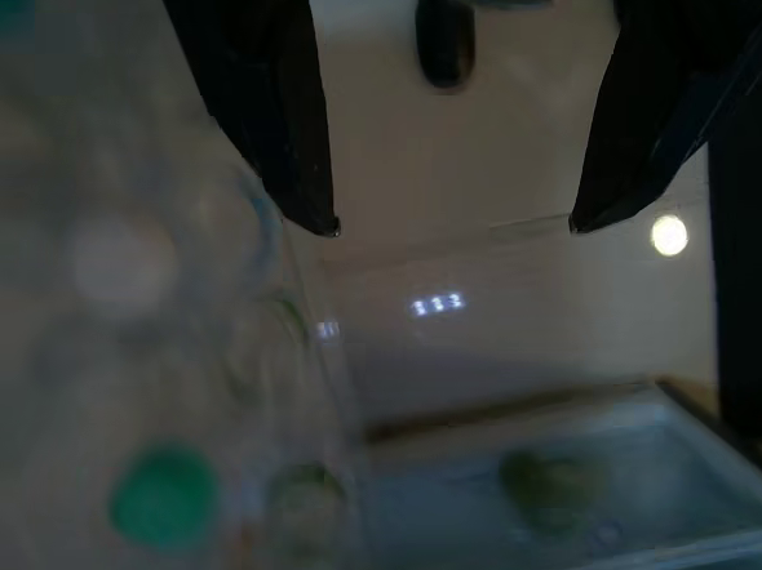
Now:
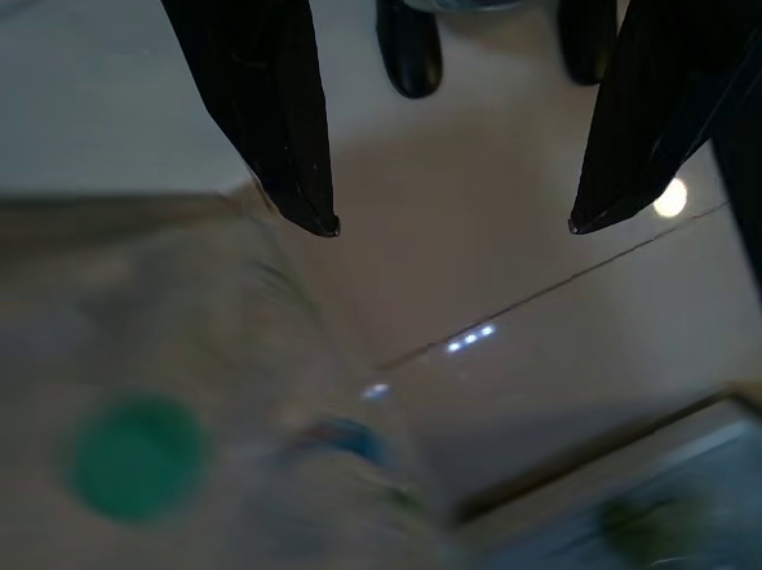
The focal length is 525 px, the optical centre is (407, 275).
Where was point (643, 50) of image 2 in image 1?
on the gripper
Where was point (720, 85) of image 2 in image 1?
on the gripper
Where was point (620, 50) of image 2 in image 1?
on the gripper
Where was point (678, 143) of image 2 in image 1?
on the gripper
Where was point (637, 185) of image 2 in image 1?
on the gripper
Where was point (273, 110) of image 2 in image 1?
on the gripper
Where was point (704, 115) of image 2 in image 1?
on the gripper
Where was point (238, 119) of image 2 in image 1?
on the gripper
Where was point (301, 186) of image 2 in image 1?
on the gripper
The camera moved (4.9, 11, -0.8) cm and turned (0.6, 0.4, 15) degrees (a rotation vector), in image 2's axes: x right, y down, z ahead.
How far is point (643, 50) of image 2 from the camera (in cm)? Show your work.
Match in image 1: it moves with the camera, so can't triangulate
Estimated depth ~ 7.8 cm
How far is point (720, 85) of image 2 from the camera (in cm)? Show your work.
Match in image 1: it moves with the camera, so can't triangulate
Estimated depth ~ 6.8 cm
